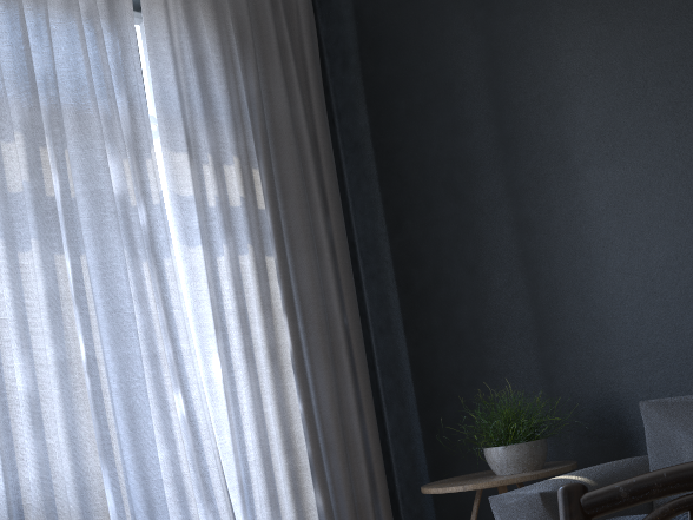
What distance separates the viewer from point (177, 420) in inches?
140

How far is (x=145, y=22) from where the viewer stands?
3985mm

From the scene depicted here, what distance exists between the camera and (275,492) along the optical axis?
3.85 m

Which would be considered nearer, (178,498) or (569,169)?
(178,498)

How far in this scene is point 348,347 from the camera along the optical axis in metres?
4.29

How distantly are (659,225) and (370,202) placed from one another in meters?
1.41

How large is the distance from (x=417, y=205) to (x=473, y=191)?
0.30 m

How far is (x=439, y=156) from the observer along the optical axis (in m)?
4.52

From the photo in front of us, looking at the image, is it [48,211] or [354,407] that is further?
[354,407]

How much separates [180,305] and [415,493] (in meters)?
1.53

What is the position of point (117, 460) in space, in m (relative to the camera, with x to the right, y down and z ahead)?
(-0.74, 0.64, 3.36)

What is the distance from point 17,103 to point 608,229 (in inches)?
84.9

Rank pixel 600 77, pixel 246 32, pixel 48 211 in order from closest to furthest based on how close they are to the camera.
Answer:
pixel 48 211 < pixel 600 77 < pixel 246 32

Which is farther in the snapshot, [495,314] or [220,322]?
[495,314]

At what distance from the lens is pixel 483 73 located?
14.3 feet

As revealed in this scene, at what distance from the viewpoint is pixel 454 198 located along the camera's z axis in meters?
4.47

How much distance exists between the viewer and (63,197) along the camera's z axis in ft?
11.4

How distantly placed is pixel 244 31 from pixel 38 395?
1.79 metres

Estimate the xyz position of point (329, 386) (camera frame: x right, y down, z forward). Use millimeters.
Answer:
(-68, 506, 4180)

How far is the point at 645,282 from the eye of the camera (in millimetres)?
3875

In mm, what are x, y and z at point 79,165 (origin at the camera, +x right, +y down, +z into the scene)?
(-893, -312, 3599)

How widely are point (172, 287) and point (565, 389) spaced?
1586 millimetres

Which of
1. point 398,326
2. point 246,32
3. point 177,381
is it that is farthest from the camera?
point 398,326
